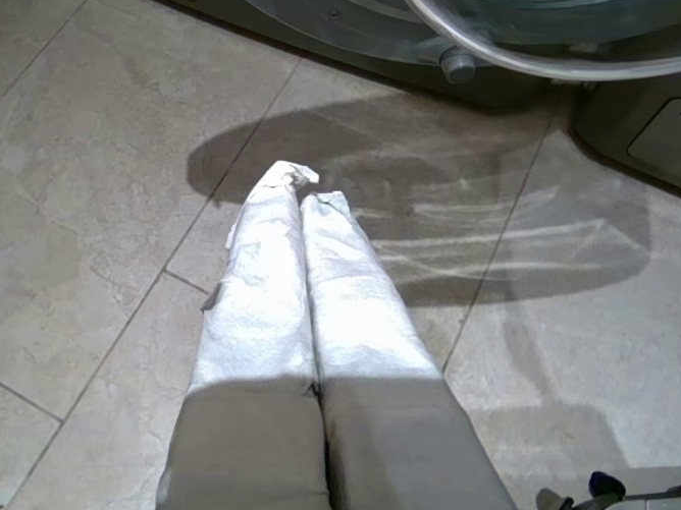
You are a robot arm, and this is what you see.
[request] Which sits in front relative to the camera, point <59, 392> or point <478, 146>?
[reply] When point <59, 392> and point <478, 146> are compared by distance to the camera, the closer is point <59, 392>.
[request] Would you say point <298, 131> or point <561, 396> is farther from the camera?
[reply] Between point <298, 131> and point <561, 396>, the one lying at greater depth is point <298, 131>.
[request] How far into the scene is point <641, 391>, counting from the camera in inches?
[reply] Measured from the camera, point <641, 391> is 29.6 in away.
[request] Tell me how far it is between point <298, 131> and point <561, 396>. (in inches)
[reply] The segment joining point <298, 131> and point <561, 396> has a length of 17.0 in.
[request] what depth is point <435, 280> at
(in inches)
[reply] The range from the camera to point <435, 280> is 31.1 in.
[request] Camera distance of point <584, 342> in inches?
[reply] The distance from the camera to point <584, 342> is 30.4 in.
